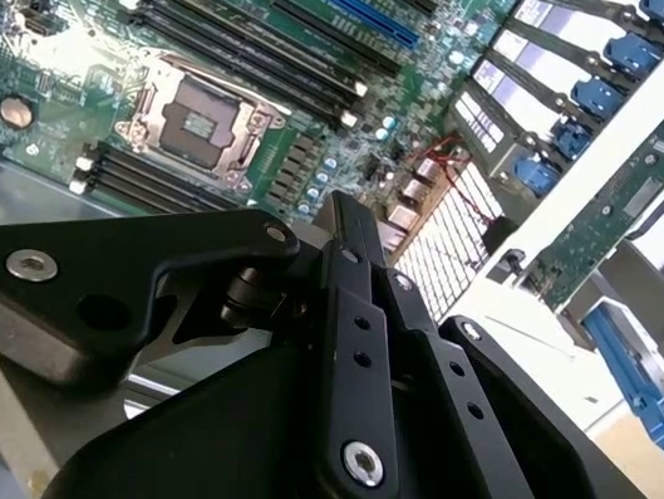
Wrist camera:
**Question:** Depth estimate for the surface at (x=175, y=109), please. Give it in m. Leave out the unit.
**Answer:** 0.329

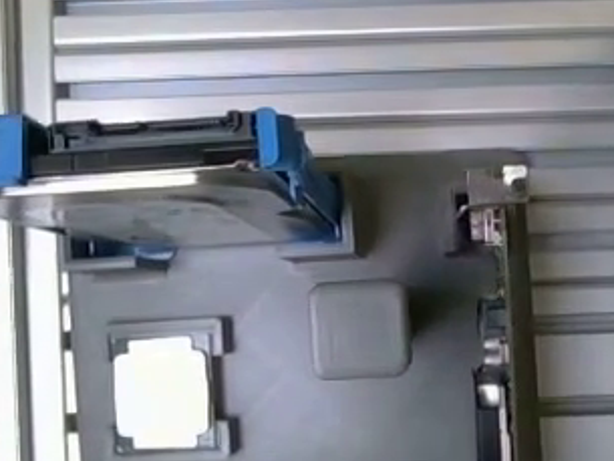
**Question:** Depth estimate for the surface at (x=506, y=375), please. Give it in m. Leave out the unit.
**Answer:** 0.293

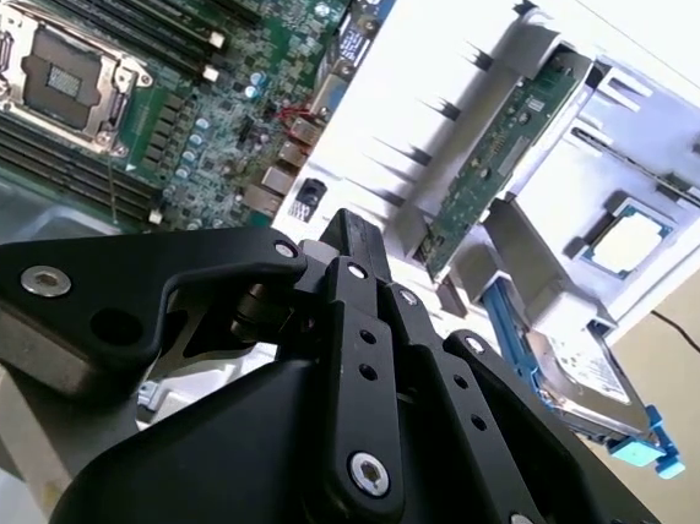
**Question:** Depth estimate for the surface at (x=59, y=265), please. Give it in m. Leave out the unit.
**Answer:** 0.072

